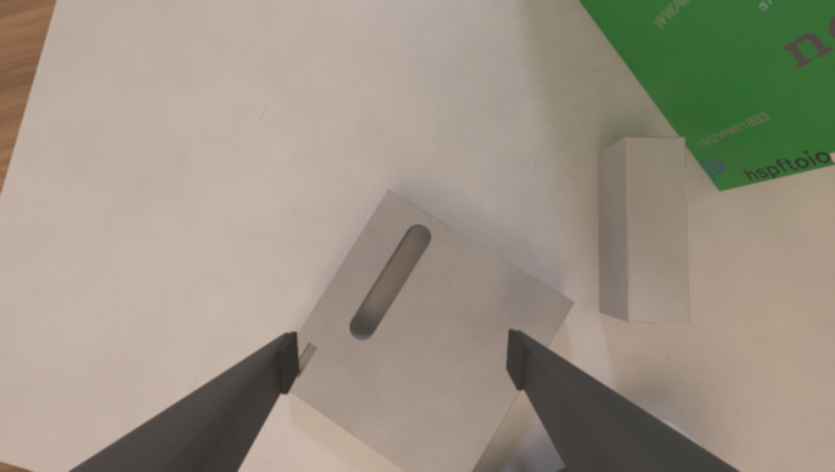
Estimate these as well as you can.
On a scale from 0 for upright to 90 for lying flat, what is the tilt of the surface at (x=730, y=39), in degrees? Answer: 0
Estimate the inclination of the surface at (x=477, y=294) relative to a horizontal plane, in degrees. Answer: 0
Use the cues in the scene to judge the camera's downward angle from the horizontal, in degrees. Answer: 85
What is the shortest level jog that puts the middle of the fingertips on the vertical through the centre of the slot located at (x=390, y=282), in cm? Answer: 3
